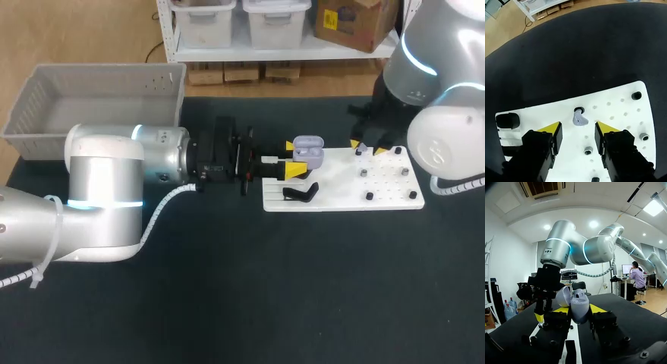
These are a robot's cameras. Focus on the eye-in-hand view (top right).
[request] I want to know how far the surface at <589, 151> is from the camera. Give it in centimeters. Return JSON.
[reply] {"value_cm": 13}
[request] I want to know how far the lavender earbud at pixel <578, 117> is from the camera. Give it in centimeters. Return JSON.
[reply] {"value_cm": 12}
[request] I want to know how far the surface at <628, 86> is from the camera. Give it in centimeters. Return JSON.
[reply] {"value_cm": 14}
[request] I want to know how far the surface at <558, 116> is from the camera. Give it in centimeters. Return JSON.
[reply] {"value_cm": 16}
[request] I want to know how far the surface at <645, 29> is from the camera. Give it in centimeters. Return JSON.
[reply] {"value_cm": 14}
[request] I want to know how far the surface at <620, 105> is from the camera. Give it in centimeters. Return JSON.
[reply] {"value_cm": 14}
